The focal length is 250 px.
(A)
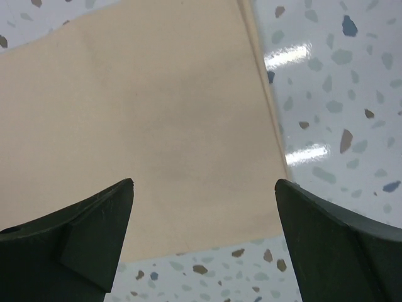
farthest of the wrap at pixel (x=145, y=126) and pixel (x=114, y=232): The wrap at pixel (x=145, y=126).
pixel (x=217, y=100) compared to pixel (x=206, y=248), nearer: Pixel (x=217, y=100).
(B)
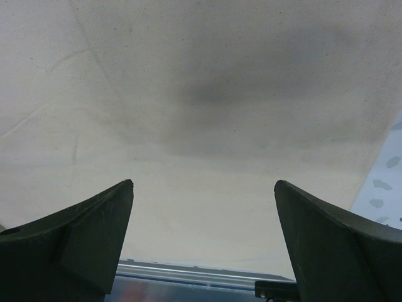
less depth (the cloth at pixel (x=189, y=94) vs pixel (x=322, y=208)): Pixel (x=322, y=208).
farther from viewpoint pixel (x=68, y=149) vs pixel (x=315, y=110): Pixel (x=68, y=149).
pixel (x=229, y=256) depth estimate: 33.1 centimeters.
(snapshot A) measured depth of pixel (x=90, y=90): 29.2 centimeters.
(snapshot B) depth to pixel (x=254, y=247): 29.7 centimeters.
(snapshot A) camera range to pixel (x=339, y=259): 7.7 centimeters.
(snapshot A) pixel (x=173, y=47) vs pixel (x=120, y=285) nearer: Pixel (x=173, y=47).
